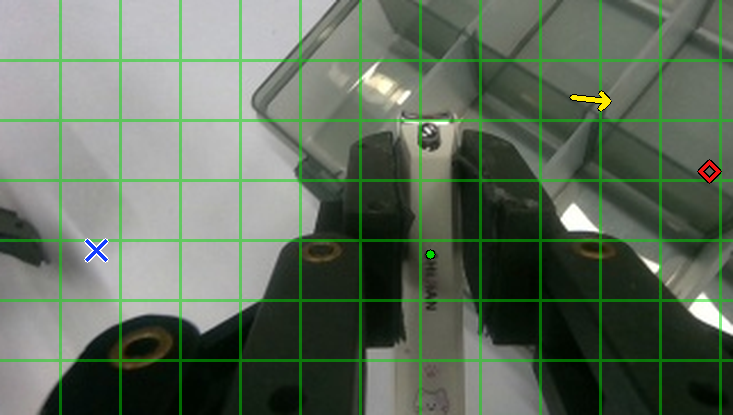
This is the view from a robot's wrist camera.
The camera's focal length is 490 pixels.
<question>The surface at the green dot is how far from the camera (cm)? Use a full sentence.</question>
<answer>In camera coordinates, the surface at the green dot has a depth of 9.8 cm.</answer>
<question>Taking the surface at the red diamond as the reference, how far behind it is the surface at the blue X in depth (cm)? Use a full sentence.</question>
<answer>Compared with the surface at the red diamond, the surface at the blue X is farther from the lens by 8.0 cm.</answer>
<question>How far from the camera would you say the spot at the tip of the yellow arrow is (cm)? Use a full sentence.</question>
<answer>From the lens, the spot at the tip of the yellow arrow is about 13.9 cm away.</answer>
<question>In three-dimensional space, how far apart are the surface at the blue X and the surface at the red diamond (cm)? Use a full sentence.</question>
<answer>From the surface at the blue X to the surface at the red diamond it is 25.8 cm.</answer>
